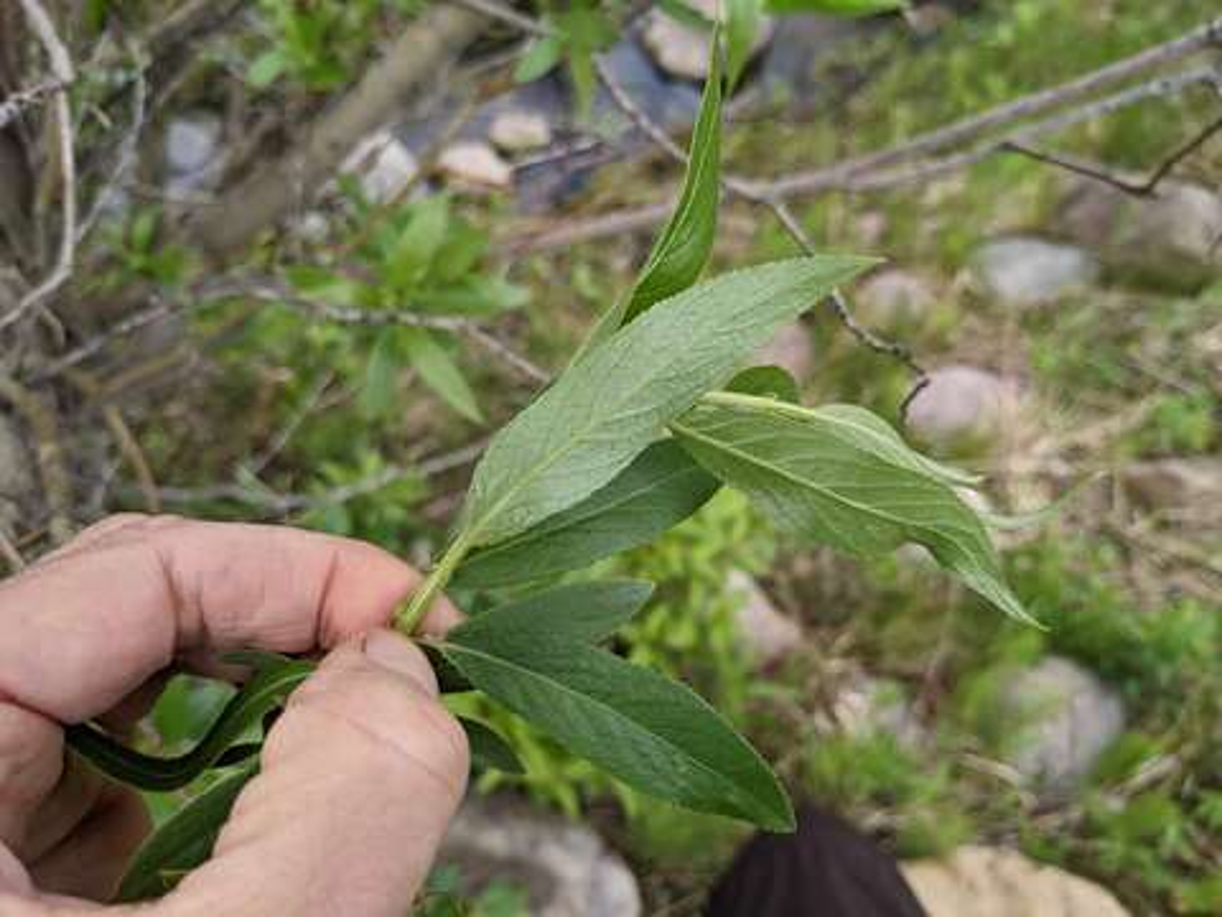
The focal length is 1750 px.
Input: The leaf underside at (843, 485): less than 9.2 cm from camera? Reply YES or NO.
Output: NO
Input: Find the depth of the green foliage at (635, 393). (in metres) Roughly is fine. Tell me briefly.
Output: The green foliage at (635, 393) sits 0.22 m from the camera.
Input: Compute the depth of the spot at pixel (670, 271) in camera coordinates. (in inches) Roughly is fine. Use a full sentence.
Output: The spot at pixel (670, 271) lies at roughly 9 in from the camera.
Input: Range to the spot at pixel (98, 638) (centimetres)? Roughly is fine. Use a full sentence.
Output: From the viewpoint of this photo, the spot at pixel (98, 638) is 27 cm away.
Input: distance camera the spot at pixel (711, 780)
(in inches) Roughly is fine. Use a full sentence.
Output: From the viewpoint of this photo, the spot at pixel (711, 780) is 9 in away.
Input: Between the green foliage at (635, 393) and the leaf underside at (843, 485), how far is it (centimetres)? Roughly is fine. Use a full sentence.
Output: The estimated distance from the green foliage at (635, 393) to the leaf underside at (843, 485) is 3 cm.
